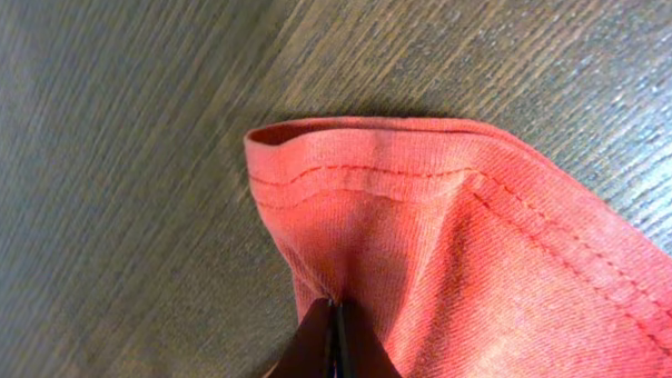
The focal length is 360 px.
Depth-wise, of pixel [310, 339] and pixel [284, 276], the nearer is pixel [310, 339].
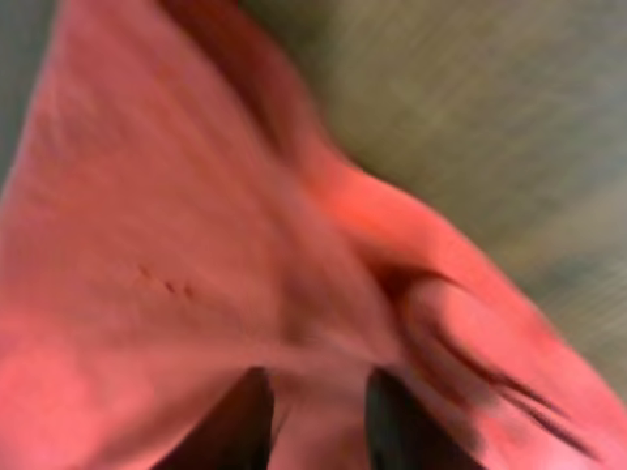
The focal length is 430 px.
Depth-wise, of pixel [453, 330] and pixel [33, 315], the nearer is pixel [453, 330].
